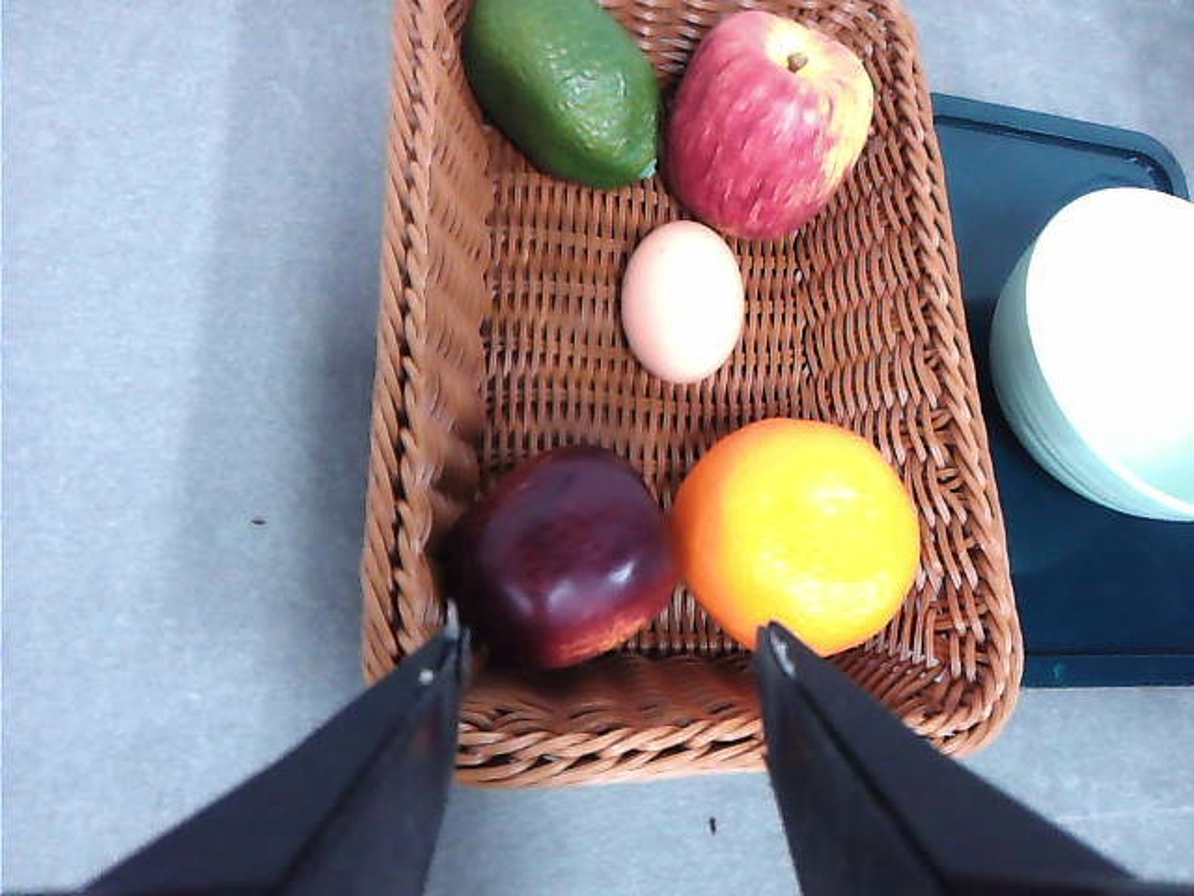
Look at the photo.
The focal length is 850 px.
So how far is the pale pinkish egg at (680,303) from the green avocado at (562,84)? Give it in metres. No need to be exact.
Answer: Approximately 0.08 meters.
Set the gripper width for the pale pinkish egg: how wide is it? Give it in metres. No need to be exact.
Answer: My estimate is 0.04 meters.
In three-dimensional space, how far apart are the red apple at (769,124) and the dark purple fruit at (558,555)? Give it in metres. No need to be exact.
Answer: Roughly 0.16 meters.
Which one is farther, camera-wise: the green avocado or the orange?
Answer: That's the green avocado.
